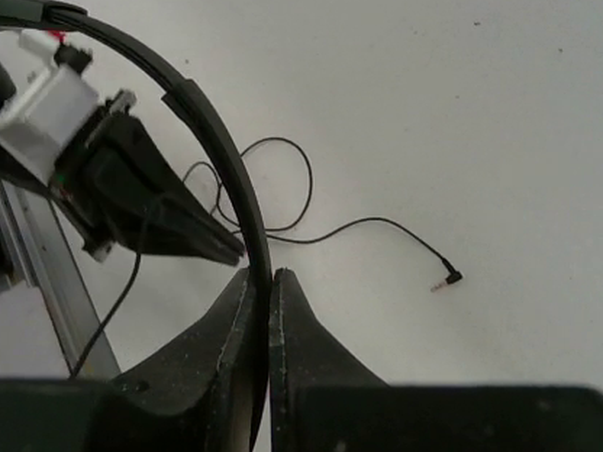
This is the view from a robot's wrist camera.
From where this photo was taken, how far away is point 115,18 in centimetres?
72.5 centimetres
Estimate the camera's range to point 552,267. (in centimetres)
48.0 centimetres
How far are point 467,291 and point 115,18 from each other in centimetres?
55.7 centimetres
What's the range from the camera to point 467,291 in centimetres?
48.3 centimetres
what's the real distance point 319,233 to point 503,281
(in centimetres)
16.6 centimetres
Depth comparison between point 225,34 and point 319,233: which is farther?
Point 225,34
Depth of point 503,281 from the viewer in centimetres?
48.2 centimetres
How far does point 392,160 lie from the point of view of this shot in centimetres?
55.5 centimetres
